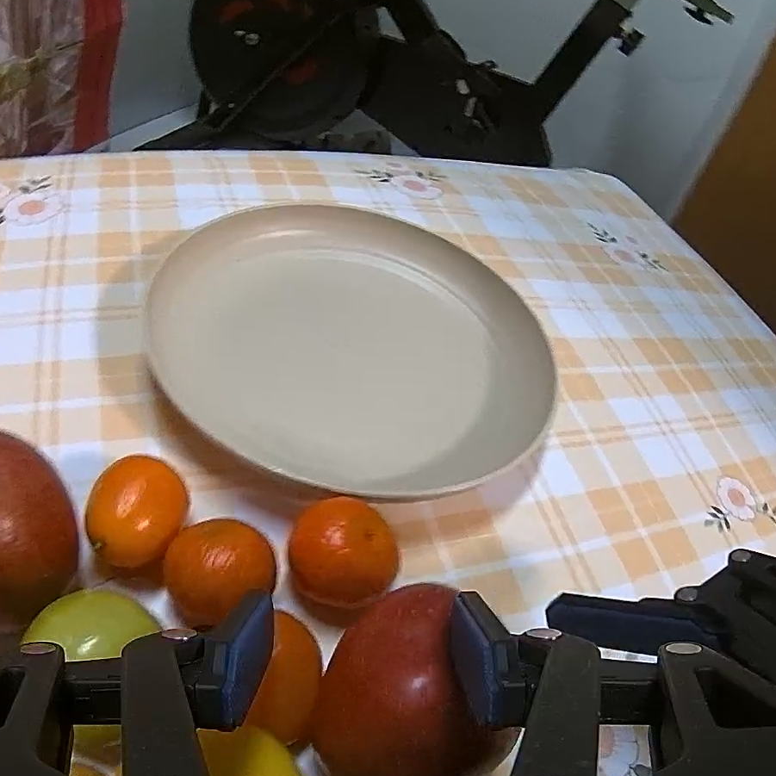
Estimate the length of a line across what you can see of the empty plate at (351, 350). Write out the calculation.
Real span ≈ 19.2 cm
Edge pixels: (147, 295), (555, 409)
Span in the image = √((555 − 147)² + (409 − 295)²) = 424 px
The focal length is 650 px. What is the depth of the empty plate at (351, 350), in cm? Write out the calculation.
Distance = focal length × real span / span in the image = 650 × 19.2 / 424 = 29.4 cm
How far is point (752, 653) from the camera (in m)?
0.157
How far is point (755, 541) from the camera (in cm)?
30.1
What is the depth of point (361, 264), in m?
0.349
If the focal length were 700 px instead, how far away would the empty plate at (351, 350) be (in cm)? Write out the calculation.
Distance = focal length × real span / span in the image = 700 × 19.2 / 424 = 31.7 cm
